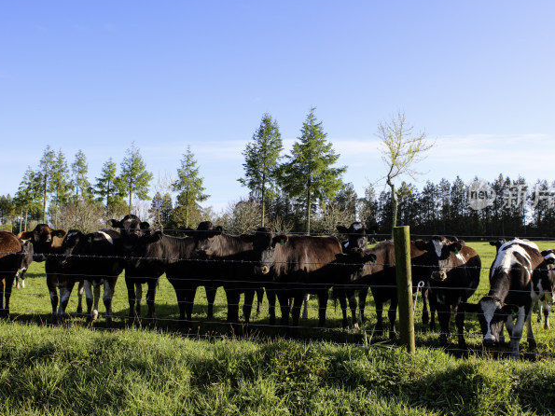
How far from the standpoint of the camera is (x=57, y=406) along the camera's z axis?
15.2 feet

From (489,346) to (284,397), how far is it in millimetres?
4881

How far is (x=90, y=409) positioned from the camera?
4.51m

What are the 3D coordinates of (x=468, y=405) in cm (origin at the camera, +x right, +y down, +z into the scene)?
(187, 193, 401)

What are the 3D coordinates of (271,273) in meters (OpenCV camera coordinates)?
(-0.10, 1.37, 8.72)

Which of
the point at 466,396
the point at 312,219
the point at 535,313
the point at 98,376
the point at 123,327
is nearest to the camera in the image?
the point at 466,396

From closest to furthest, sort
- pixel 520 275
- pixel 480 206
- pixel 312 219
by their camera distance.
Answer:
pixel 520 275
pixel 312 219
pixel 480 206

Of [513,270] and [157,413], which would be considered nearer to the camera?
[157,413]

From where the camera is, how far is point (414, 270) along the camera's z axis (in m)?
9.10

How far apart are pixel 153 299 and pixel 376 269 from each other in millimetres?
4967

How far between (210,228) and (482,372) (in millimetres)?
6876

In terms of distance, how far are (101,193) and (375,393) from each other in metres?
51.2

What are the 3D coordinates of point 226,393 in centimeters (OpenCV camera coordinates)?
(-53, 194, 445)

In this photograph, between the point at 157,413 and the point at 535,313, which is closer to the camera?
the point at 157,413

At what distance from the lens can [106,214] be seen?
43.8 metres

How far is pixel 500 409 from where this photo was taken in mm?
3959

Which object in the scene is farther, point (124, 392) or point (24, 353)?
point (24, 353)

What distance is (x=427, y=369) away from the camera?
4526 mm

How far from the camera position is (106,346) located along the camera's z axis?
5512 mm

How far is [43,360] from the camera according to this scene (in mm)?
5391

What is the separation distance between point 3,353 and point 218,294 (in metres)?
9.24

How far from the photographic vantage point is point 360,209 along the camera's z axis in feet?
179

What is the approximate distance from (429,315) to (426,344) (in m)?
3.39
